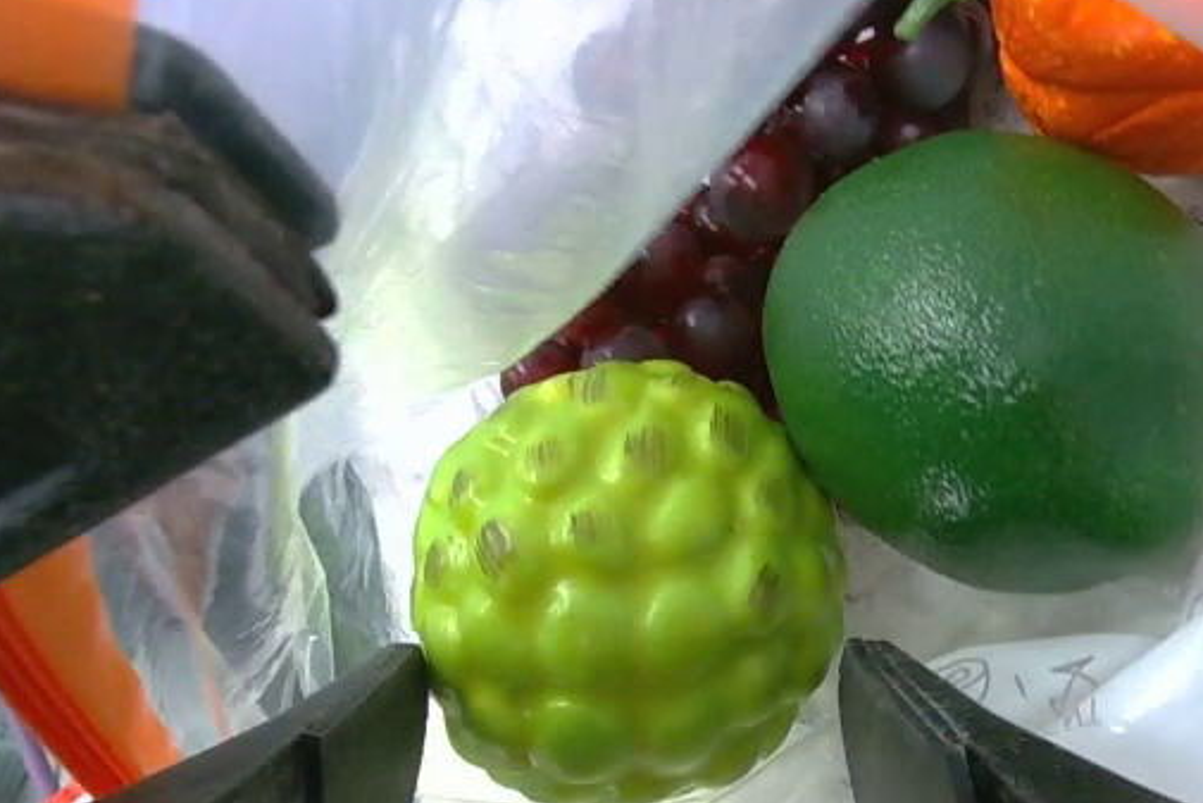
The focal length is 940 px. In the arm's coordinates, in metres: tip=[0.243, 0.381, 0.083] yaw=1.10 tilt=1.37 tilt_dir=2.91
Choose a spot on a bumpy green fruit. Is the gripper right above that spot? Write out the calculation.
Bumpy green fruit: at (625, 584)
Where the gripper would land: (633, 655)
Error right in the image: about 0.017 m
Error up in the image: about 0.003 m
Image right, in the arm's axes = (cos(yaw), sin(yaw)) = (cos(1.10), sin(1.10)) = (0.454, 0.891)
Image up, in the arm's axes = (-sin(yaw), cos(yaw)) = (-0.891, 0.454)
Move = error right * image right + error up * image up = 0.017 * (0.454, 0.891) + 0.003 * (-0.891, 0.454) = (0.005, 0.017) m
Goal = tip + move = (0.243, 0.381) + (0.005, 0.017) = (0.248, 0.398) m
Distance to move = sqrt(0.005^2 + 0.017^2) = 0.018 m
Lined up (within 0.02 m)? 0.018 < 0.02, so yes
